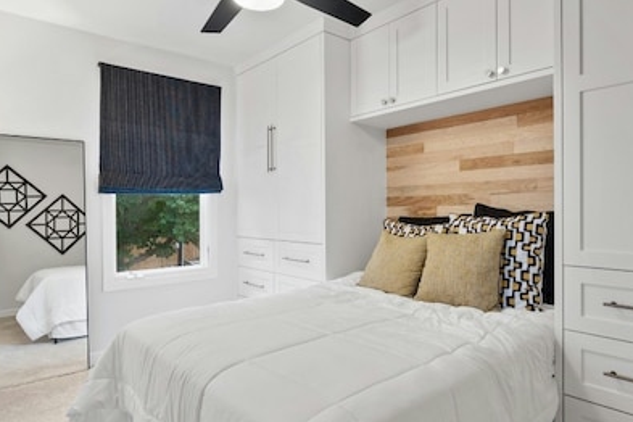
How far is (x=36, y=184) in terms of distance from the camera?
314 cm

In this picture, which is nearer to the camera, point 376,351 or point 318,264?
point 376,351

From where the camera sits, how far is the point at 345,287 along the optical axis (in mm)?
2663

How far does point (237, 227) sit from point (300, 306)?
1.98 m

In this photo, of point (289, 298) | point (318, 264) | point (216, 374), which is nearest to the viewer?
point (216, 374)

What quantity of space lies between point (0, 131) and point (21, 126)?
128mm

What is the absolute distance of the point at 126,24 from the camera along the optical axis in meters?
3.17

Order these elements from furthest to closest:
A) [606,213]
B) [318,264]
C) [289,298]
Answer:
[318,264], [289,298], [606,213]

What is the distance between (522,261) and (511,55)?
3.55ft

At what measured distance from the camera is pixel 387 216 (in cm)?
348

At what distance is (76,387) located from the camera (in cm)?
298

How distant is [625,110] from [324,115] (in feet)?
5.97

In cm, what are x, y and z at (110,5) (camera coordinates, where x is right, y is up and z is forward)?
(-135, 134, 288)

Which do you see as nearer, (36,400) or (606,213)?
(606,213)

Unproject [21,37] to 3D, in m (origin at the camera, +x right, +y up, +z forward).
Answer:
(-2.05, 1.21, 3.08)

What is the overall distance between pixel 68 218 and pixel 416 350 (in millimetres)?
2747

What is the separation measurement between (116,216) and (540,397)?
310 cm

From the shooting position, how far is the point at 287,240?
11.4ft

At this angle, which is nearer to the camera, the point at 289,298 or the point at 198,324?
the point at 198,324

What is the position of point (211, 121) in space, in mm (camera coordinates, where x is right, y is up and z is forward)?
(-933, 798, 3921)

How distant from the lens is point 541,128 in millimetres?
2540

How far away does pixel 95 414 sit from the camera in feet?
6.39

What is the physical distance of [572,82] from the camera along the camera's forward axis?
1.88m
